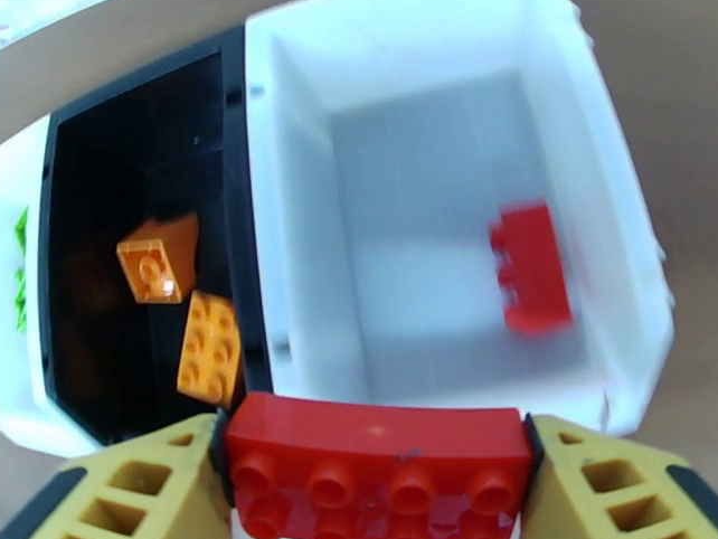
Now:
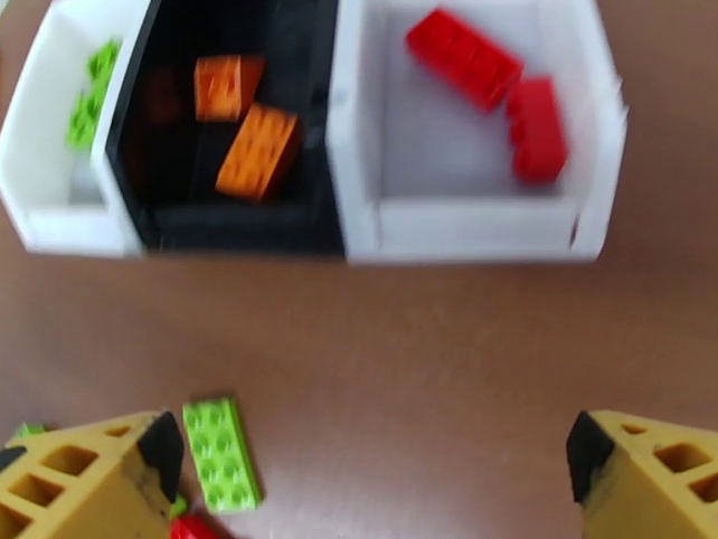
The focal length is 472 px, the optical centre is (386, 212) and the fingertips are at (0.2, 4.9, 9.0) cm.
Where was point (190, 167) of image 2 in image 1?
[148, 359]
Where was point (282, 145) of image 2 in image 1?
[237, 347]
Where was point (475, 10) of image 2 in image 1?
[442, 98]
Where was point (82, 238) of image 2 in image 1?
[60, 447]
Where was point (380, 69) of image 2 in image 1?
[336, 205]
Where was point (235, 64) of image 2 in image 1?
[158, 245]
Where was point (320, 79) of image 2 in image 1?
[249, 332]
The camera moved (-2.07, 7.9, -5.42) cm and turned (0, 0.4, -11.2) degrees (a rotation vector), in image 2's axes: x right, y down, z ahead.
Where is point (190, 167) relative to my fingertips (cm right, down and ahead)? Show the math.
Match in image 1: (148, 359)
Lens distortion: too large to triangulate
Estimated depth ≈ 27.0 cm
Right of the camera ≈ -12.0 cm
Down from the camera ≈ -2.8 cm
Offset = (right, down, depth) - fingertips = (-12.0, -2.8, 27.0) - (0.2, 4.9, 9.0) = (-12.2, -7.7, 18.0) cm
Is that point where the fingertips would close? no
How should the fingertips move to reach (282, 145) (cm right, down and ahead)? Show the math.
Match in image 1: (237, 347)
Lens distortion: small
With the camera's turn undone = (237, 347) rotated by (0, -0.4, 11.2) degrees = (210, 315)
Disparity in y = 315 - 145 = 170 px
Pixels from centre = 315 - 212 = 103 px
Depth = (focal length * move down - pixels from centre * move ahead) / disparity = (472 * 7.9 - 103 * (-5.42)) / 170 = (3728.8 - (-558.26)) / 170 = 4287.06 / 170 = 25.2 cm
Right of the camera = (x - centre x) * depth / focal length = (282 - 386) * 25.2 / 472 = -5.6 cm
Down from the camera = (y - centre y) * depth / focal length = (145 - 212) * 25.2 / 472 = -3.6 cm
Offset = (right, down, depth) - fingertips = (-5.6, -3.6, 25.2) - (0.2, 4.9, 9.0) = (-5.8, -8.5, 16.2) cm
Is that point where the fingertips would close? no
